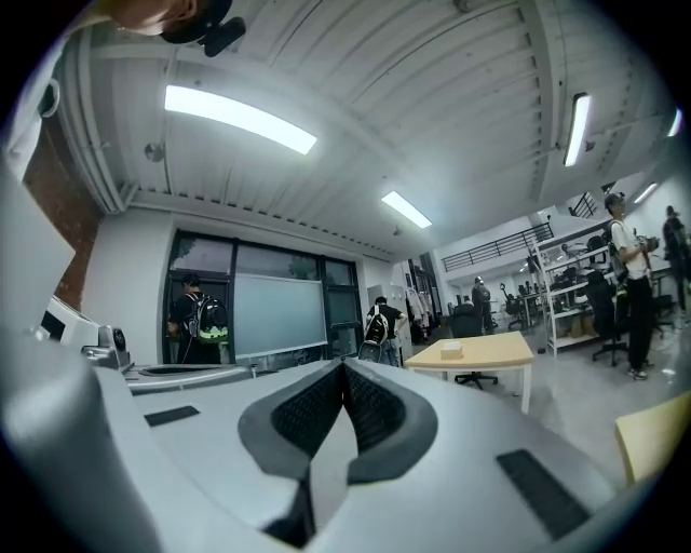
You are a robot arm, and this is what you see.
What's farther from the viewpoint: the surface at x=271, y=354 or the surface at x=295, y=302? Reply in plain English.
I'd go with the surface at x=295, y=302.
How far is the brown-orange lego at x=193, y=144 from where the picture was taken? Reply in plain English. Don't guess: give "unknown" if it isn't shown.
unknown
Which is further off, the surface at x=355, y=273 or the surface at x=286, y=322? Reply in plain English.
The surface at x=355, y=273, by depth.
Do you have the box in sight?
yes
